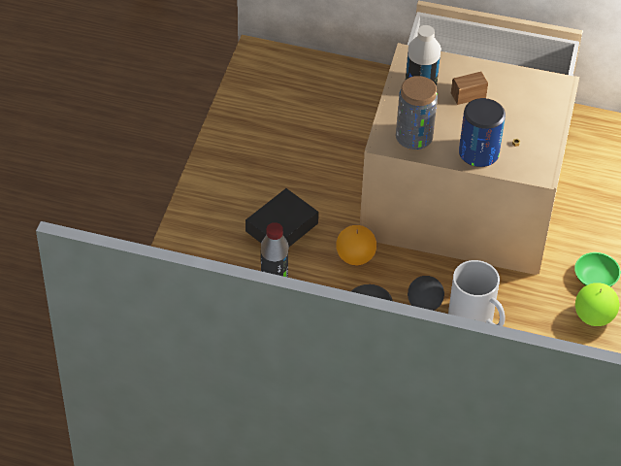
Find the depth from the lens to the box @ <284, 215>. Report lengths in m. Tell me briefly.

The box @ <284, 215> appears at a camera distance of 3.27 m.

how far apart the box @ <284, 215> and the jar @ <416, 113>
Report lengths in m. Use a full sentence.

Measured point to point, the box @ <284, 215> and the jar @ <416, 113> are 0.39 m apart.

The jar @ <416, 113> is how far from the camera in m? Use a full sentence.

The z-distance from the camera to the jar @ <416, 113> is 3.02 m.

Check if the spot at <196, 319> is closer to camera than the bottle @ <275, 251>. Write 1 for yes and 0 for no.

1

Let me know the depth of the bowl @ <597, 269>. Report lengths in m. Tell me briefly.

The bowl @ <597, 269> is at a depth of 3.24 m.

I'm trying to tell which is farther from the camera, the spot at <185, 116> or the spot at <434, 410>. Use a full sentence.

Measured from the camera, the farther of the spot at <185, 116> and the spot at <434, 410> is the spot at <185, 116>.

